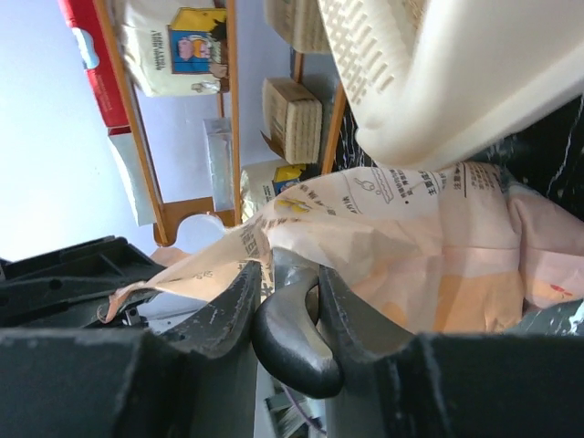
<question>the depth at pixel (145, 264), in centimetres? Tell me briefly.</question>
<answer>About 28.4 cm.</answer>
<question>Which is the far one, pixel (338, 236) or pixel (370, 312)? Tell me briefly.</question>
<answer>Probably pixel (338, 236).</answer>
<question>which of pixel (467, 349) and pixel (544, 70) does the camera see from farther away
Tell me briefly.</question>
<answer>Pixel (544, 70), by depth.</answer>
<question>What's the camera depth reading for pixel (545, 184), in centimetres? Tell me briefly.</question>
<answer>Somewhere near 24.1 cm.</answer>
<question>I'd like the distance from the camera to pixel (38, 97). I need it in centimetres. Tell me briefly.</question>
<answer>Estimated at 64.7 cm.</answer>
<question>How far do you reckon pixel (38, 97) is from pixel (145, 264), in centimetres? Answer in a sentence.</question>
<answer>I'd say 56.9 cm.</answer>
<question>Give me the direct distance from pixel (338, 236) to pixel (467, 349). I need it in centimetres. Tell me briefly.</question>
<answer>About 14.8 cm, straight-line.</answer>
